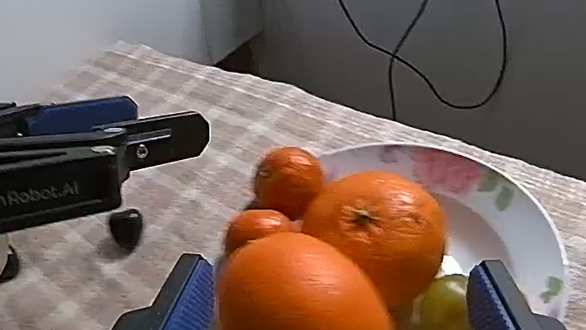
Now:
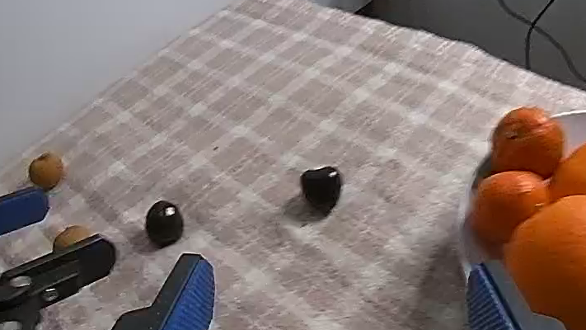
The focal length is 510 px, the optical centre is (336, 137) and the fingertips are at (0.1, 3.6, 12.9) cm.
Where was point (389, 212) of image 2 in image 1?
[181, 248]
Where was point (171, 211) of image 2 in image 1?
[9, 251]
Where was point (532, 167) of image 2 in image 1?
[282, 204]
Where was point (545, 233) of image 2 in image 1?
[235, 271]
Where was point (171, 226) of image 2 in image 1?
[10, 264]
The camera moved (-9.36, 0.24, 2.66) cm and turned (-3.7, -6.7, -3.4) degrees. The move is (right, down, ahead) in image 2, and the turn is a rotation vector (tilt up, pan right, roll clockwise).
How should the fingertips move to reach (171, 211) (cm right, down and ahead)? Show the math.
In image 1: (9, 251)
Lens distortion: too large to triangulate
Depth ≈ 28.6 cm
Right of the camera ≈ -9.7 cm
Down from the camera ≈ 4.3 cm
From the fingertips = (right, down, depth) − fingertips = (-9.7, 4.3, 28.6) − (0.1, 3.6, 12.9) = (-9.8, 0.7, 15.7) cm
Is that point where the fingertips would close? no
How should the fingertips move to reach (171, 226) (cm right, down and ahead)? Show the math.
In image 1: (10, 264)
Lens distortion: too large to triangulate
Depth ≈ 28.3 cm
Right of the camera ≈ -9.7 cm
Down from the camera ≈ 5.2 cm
From the fingertips = (right, down, depth) − fingertips = (-9.7, 5.2, 28.3) − (0.1, 3.6, 12.9) = (-9.8, 1.6, 15.4) cm
Is that point where the fingertips would close? no
